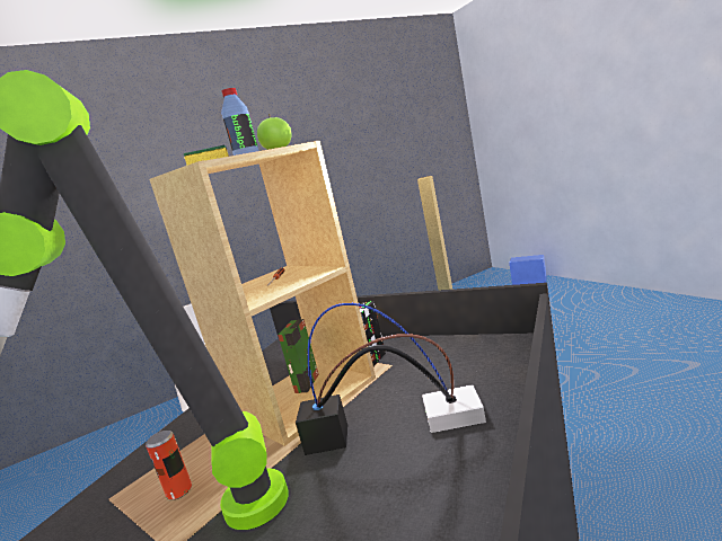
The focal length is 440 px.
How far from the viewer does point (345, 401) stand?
3.673 ft

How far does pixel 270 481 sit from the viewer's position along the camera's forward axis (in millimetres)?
828

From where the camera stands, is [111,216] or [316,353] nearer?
[111,216]

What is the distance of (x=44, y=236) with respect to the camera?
0.66 m

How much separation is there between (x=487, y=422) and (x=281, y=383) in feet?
1.99

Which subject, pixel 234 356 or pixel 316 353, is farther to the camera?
pixel 316 353

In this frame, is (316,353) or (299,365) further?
(316,353)

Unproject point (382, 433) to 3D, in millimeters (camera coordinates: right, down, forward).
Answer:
(48, 357, 961)

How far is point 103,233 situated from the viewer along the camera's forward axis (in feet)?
2.11

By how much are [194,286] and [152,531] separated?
1.652 feet

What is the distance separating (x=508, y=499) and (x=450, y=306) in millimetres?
808

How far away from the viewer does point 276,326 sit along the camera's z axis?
167.9 centimetres

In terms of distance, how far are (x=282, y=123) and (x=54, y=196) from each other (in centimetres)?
49.9

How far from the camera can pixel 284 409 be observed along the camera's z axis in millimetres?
1123

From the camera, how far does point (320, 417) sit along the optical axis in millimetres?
920

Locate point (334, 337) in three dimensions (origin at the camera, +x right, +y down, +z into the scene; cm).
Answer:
(-7.6, 19.2, 125.1)

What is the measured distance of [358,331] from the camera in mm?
1168
